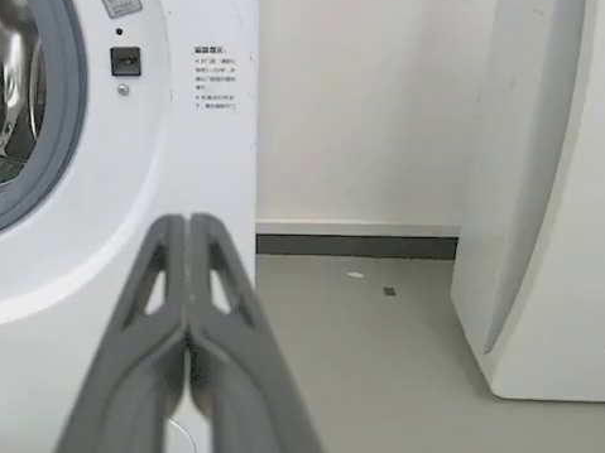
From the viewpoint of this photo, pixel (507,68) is 29.3 inches away.
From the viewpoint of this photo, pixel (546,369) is 31.5 inches away.
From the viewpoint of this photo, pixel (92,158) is 18.7 inches away.
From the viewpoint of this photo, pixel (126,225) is 19.5 inches away.
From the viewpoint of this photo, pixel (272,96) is 37.7 inches away.
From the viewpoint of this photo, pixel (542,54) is 25.5 inches away.
